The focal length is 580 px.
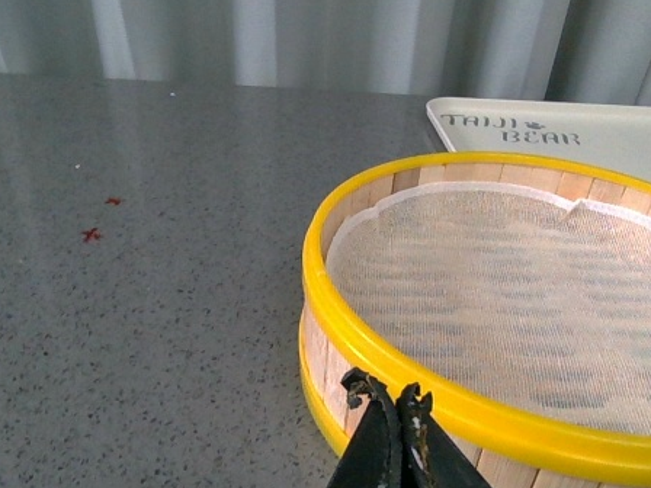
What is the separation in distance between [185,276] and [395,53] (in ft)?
1.389

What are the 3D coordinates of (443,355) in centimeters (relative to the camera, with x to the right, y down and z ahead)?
(5.0, 4.7, 23.9)

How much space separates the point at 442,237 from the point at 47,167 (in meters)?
0.314

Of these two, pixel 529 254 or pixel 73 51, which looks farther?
pixel 73 51

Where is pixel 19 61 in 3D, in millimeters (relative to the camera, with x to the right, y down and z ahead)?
(-339, -201, 661)

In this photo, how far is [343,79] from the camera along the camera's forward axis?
0.685 meters

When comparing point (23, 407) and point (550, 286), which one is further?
point (550, 286)

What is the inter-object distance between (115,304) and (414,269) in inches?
6.21

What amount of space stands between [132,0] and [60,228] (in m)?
0.340

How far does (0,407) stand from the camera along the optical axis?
0.239 meters

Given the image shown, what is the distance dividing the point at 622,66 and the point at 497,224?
423 millimetres

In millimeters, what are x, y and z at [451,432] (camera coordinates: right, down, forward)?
(38, 57, 171)

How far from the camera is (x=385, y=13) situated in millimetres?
638

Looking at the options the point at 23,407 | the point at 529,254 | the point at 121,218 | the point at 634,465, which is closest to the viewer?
the point at 634,465

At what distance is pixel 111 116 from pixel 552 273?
439 millimetres

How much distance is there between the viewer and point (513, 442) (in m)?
0.161

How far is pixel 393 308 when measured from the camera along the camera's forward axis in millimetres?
265

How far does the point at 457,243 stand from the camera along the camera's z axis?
31.8 centimetres

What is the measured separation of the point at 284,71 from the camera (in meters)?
0.672

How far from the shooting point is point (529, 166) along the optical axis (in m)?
0.334

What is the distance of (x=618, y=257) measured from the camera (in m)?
0.314

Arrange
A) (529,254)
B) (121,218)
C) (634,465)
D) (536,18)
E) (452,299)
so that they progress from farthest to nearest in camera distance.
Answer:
(536,18)
(121,218)
(529,254)
(452,299)
(634,465)
